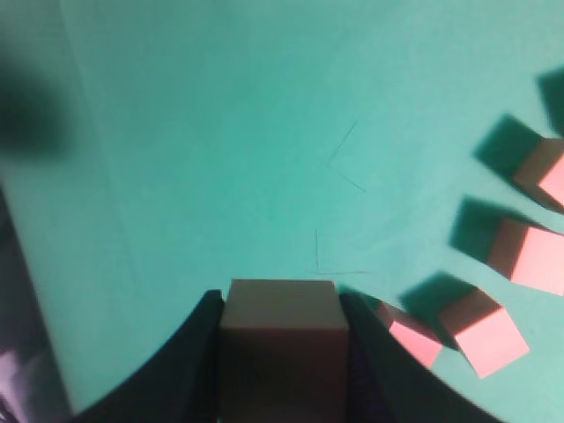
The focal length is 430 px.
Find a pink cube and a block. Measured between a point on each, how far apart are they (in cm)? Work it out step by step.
Pink cube: at (411, 334), depth ≈ 23.7 cm
Block: at (478, 323), depth ≈ 23.2 cm
Offset in the image plane ≈ 3.5 cm
Depth offset = 23.7 - 23.2 = 0.5 cm
Distance = sqrt(offset in the image plane^2 + depth offset^2) = sqrt(3.5^2 + 0.5^2) = 3.5 cm
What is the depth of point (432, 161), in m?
0.250
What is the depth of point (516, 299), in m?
0.260
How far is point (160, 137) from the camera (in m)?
0.251
